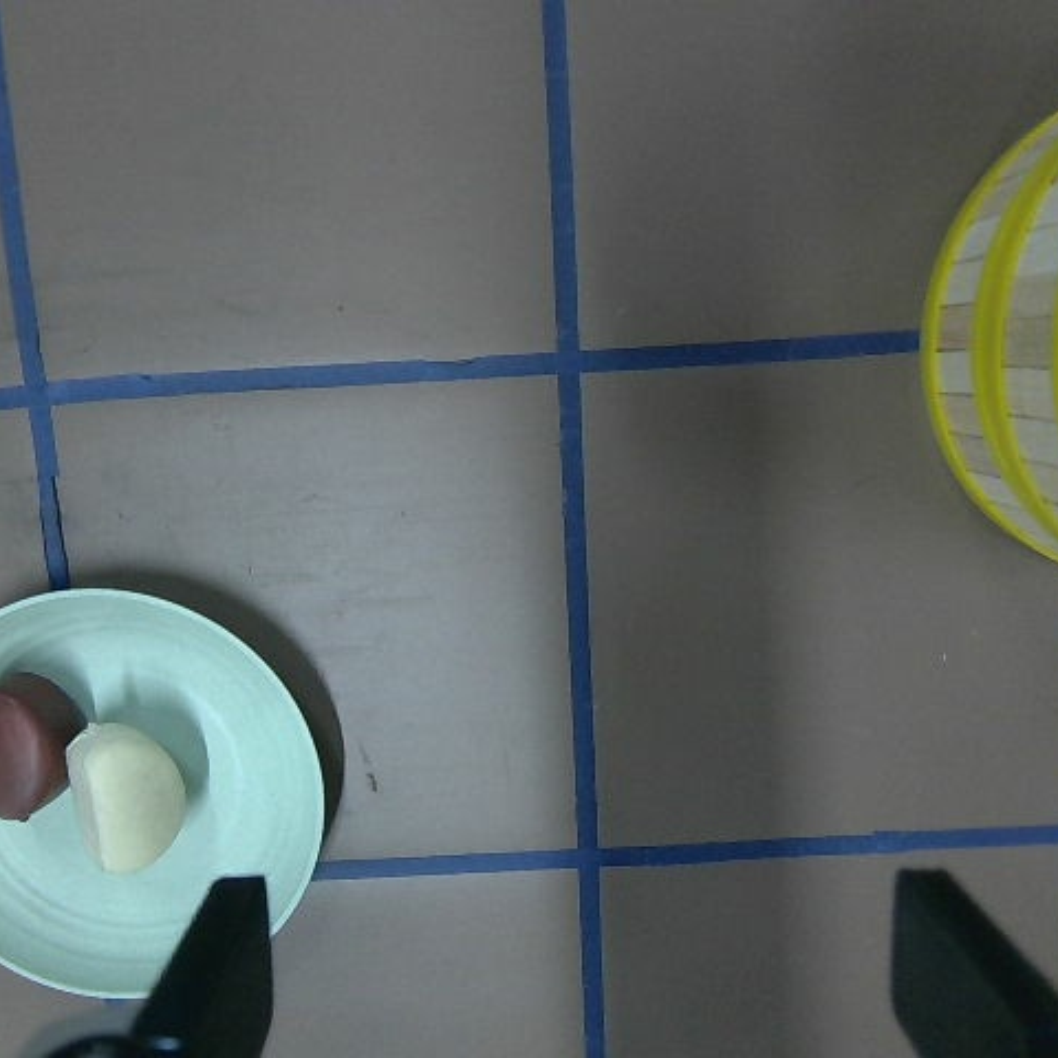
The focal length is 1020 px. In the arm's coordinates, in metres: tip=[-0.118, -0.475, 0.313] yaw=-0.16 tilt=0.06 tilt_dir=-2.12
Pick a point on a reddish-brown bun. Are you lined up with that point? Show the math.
Reddish-brown bun: pixel (12, 746)
Where the gripper would land: (537, 546)
Error right in the image ≈ -0.233 m
Error up in the image ≈ -0.081 m
Image right, in the arm's axes = (cos(yaw), sin(yaw)) = (cos(-0.16), sin(-0.16)) = (0.987, -0.159)
Image up, in the arm's axes = (-sin(yaw), cos(yaw)) = (0.159, 0.987)
Move = error right × image right + error up × image up = -0.233 × (0.987, -0.159) + (-0.081) × (0.159, 0.987) = (-0.243, -0.043) m
Goal = tip + move = (-0.118, -0.475) + (-0.243, -0.043) = (-0.361, -0.518) m
Length of the move = √((-0.243)² + (-0.043)²) = 0.247 m
Lined up (within 0.02 m)? 0.247 ≥ 0.02, so no
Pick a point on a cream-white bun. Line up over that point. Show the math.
Cream-white bun: pixel (131, 794)
Where the gripper would land: (537, 546)
Error right in the image ≈ -0.179 m
Error up in the image ≈ -0.102 m
Image right, in the arm's axes = (cos(yaw), sin(yaw)) = (cos(-0.16), sin(-0.16)) = (0.987, -0.159)
Image up, in the arm's axes = (-sin(yaw), cos(yaw)) = (0.159, 0.987)
Move = error right × image right + error up × image up = -0.179 × (0.987, -0.159) + (-0.102) × (0.159, 0.987) = (-0.193, -0.072) m
Goal = tip + move = (-0.118, -0.475) + (-0.193, -0.072) = (-0.311, -0.547) m
Length of the move = √((-0.193)² + (-0.072)²) = 0.206 m
Lined up before moving (within 0.02 m)? 0.206 ≥ 0.02, so no
